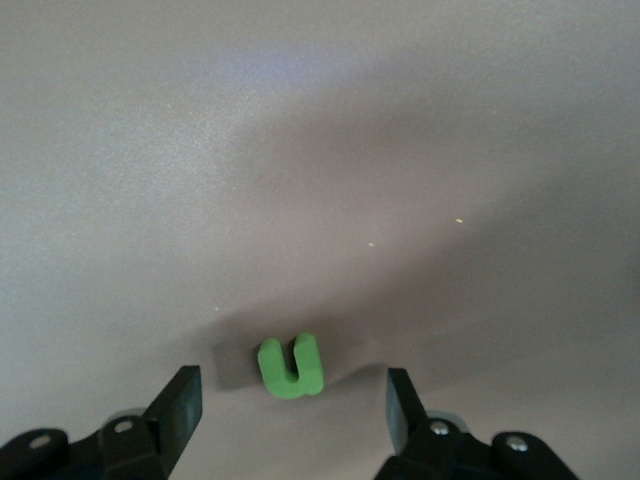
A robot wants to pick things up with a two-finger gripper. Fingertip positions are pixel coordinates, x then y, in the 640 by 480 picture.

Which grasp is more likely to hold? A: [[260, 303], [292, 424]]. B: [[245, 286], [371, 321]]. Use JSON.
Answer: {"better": "A", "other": "misses"}

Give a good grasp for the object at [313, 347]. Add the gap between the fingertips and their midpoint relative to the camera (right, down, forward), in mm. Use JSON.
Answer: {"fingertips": [[238, 374], [348, 353]], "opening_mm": 47, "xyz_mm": [-12, 50, 159]}

